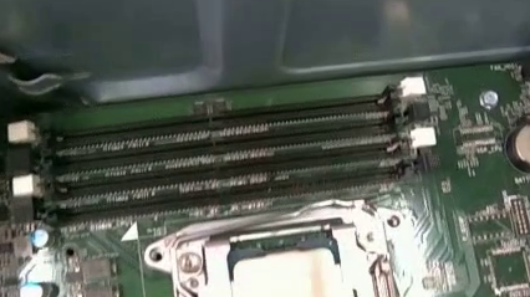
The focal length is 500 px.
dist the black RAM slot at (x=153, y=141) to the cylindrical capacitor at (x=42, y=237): 5.5 centimeters
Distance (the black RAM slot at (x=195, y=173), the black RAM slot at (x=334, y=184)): 5.5 centimeters
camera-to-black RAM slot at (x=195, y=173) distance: 19.4 centimeters
